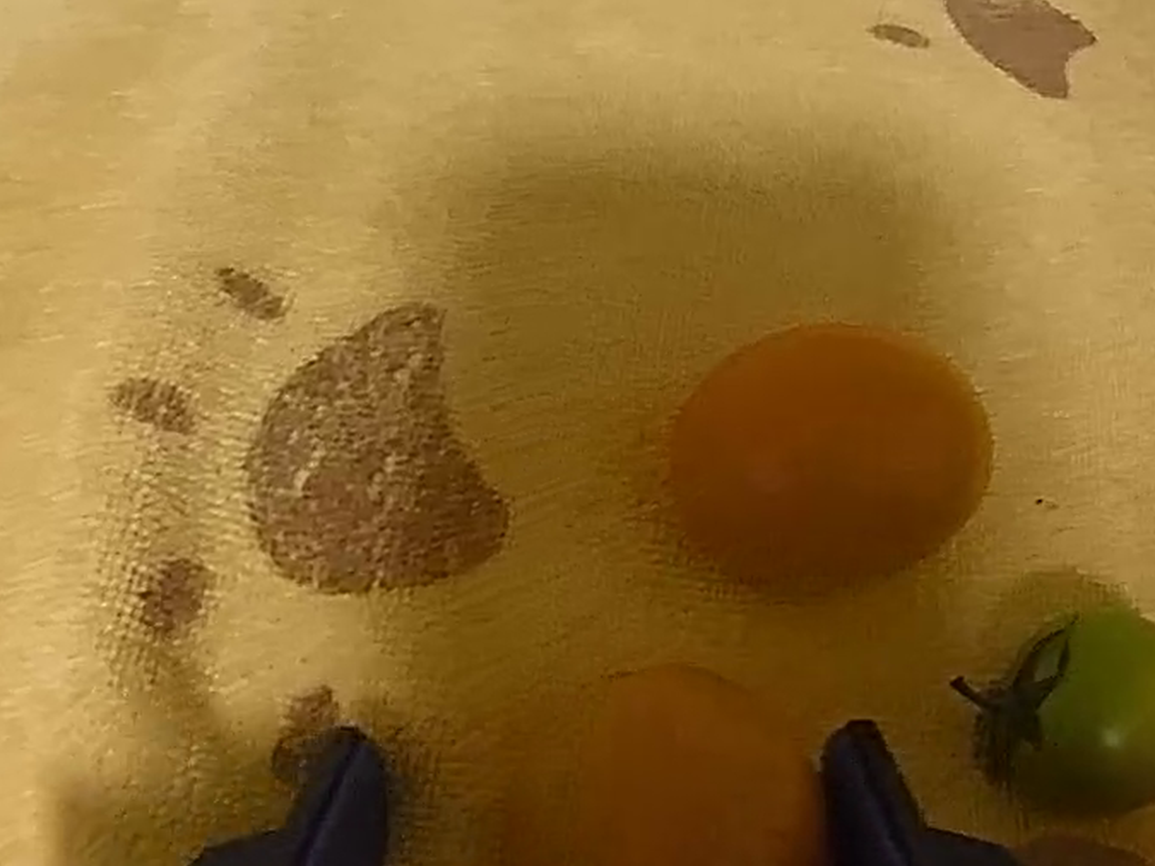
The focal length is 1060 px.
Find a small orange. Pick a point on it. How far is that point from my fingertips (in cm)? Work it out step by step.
Where the fingertips would meet: at (601, 755), depth: about 13.1 cm
Small orange: at (837, 450), depth: about 12.6 cm
Forward = object depth - fingertip depth = 12.6 - 13.1 = -0.5 cm
Right of the fingertips: about 2.9 cm
Down from the fingertips: about -3.8 cm
Total distance = sqrt(forward^2 + right^2 + down^2) = sqrt((-0.5)^2 + 2.9^2 + (-3.8)^2) = 4.8 cm
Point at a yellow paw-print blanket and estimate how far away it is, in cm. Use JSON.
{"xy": [476, 24], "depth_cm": 19.1}
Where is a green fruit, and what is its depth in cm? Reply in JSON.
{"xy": [1094, 721], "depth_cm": 11.8}
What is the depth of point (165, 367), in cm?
14.0
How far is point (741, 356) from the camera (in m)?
0.13
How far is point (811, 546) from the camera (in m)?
0.13
